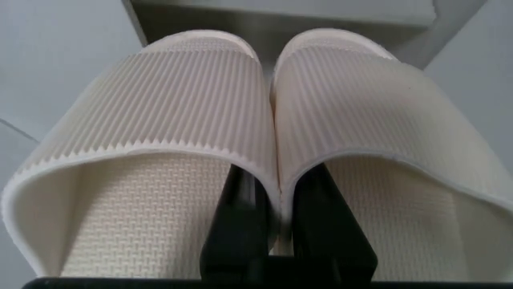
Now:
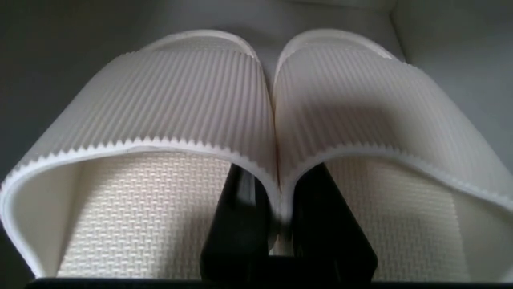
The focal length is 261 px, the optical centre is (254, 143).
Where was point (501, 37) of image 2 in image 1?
out of view
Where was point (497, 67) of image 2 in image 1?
out of view
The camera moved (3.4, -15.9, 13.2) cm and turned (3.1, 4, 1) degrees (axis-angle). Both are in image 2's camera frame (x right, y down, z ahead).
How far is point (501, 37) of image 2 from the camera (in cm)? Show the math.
Same point in image 1: out of view, so can't triangulate
Depth by eye: about 13.5 cm
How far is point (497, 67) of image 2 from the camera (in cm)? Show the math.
Same point in image 1: out of view, so can't triangulate
Depth by eye: about 13.5 cm
